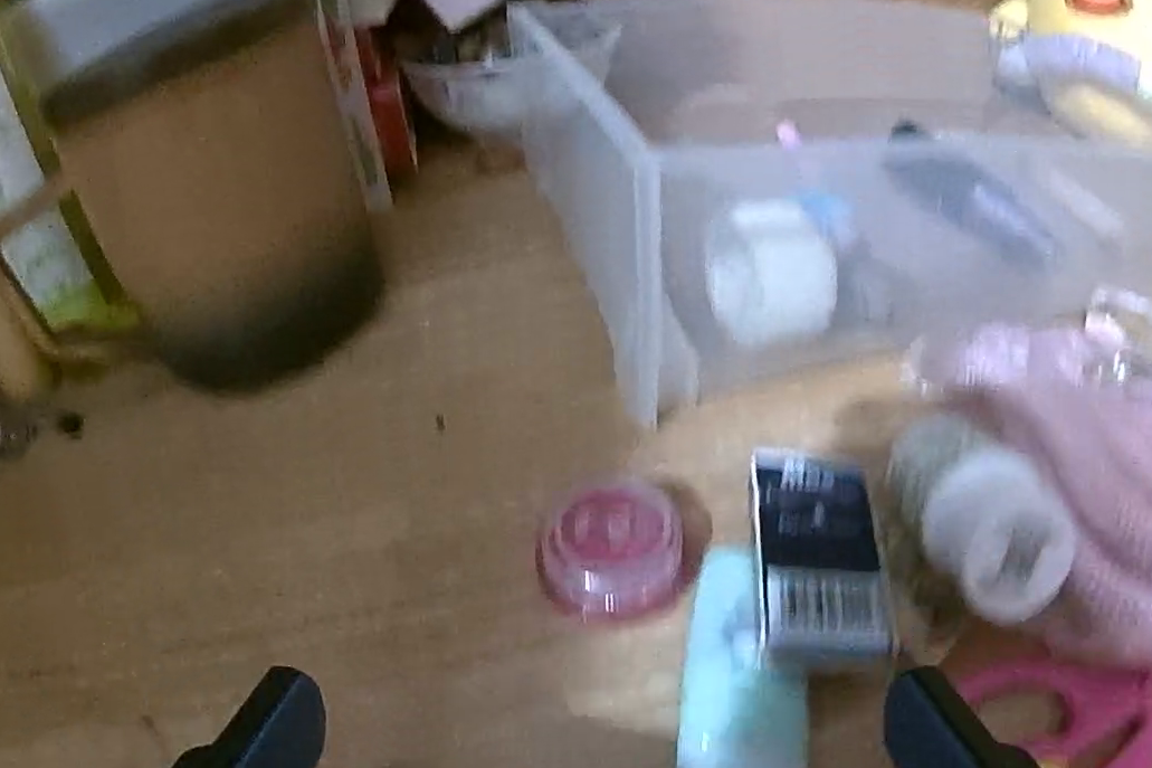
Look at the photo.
(1) If the round pink jar stays put and the brown cylinder at pixel <216, 205> is nudged sideways toward it, is the brown cylinder at pixel <216, 205> nudged right or left?
Solution: right
(2) If this photo were rotated a quarter turn anticlockwise, which part would the brown cylinder at pixel <216, 205> end up in, top or bottom?
Solution: bottom
